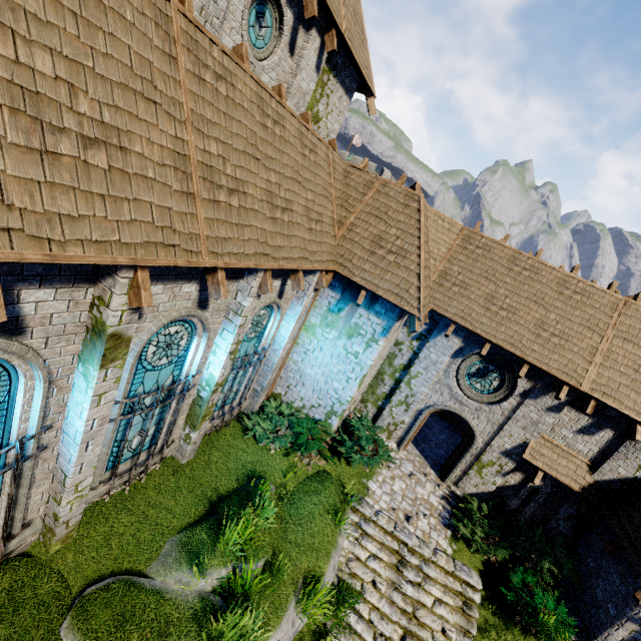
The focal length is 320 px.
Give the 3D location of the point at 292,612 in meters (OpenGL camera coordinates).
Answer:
(-0.60, -6.36, -6.98)

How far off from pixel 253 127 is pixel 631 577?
15.1m

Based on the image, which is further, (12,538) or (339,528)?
(339,528)

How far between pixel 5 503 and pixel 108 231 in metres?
4.67

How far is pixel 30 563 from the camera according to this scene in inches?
223

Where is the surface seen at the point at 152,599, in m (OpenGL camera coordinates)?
(-3.03, -5.03, -5.78)

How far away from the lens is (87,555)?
6035 millimetres

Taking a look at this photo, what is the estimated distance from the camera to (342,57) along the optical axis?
10.6 metres

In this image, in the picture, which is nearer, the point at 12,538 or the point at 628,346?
the point at 12,538

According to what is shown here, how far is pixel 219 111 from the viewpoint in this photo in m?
5.52

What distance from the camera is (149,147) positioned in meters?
4.23

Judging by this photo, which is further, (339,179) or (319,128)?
(319,128)

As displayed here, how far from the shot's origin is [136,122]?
407 centimetres

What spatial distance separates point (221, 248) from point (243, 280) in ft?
5.13

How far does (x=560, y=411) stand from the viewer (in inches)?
428

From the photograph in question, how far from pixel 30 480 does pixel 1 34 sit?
5.73 meters

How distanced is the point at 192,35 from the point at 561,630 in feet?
51.7

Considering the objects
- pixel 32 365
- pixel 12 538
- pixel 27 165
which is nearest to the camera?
pixel 27 165

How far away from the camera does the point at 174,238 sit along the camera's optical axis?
4.54 meters

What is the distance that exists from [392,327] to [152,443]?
23.7ft

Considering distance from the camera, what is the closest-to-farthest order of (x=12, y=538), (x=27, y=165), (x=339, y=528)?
1. (x=27, y=165)
2. (x=12, y=538)
3. (x=339, y=528)

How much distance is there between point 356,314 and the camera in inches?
411

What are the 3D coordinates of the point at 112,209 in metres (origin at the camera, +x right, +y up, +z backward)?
(-2.43, 1.29, -3.75)
